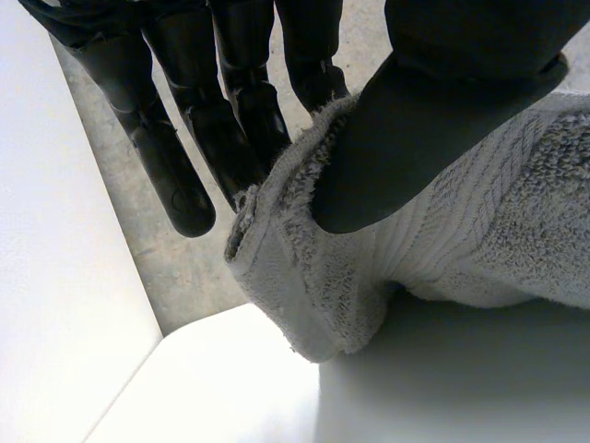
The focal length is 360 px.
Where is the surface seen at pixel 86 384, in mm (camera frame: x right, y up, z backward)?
(-219, -167, -374)

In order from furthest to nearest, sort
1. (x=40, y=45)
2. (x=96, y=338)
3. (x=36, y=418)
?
(x=40, y=45) → (x=96, y=338) → (x=36, y=418)

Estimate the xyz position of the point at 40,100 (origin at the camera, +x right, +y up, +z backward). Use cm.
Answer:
(-33.3, 16.2, -46.6)

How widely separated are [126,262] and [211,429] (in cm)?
33.3

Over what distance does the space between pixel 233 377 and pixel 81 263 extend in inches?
9.29

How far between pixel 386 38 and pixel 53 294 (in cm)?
58.9

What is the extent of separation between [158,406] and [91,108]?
458 millimetres

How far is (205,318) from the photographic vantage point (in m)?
0.602

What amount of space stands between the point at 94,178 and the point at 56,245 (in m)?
0.168

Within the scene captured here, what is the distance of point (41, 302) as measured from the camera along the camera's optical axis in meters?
0.356

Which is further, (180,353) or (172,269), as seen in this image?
(172,269)

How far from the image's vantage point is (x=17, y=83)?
1.416 ft

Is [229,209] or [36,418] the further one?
[229,209]

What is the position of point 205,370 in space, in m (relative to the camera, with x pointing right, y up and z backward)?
(-0.104, -0.167, -0.413)

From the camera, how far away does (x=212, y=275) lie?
60.3 centimetres

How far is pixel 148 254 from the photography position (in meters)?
0.593

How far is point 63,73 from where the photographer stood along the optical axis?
55.4cm

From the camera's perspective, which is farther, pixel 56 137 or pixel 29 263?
pixel 56 137

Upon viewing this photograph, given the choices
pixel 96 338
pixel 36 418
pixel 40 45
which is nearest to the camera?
pixel 36 418

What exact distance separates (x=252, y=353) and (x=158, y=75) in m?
0.449

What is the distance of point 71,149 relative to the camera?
502 mm

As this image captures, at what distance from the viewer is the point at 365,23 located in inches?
22.85

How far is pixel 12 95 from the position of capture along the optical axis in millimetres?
415
